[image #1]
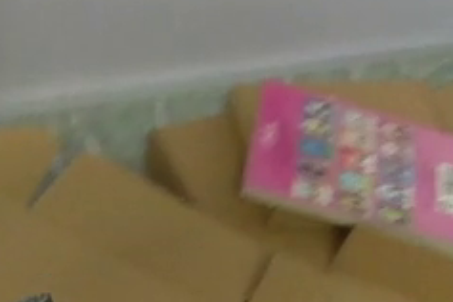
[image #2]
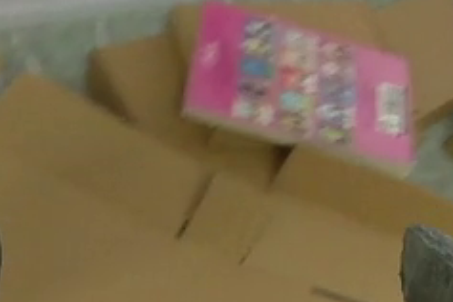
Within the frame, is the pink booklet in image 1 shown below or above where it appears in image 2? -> below
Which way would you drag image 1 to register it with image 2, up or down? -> up
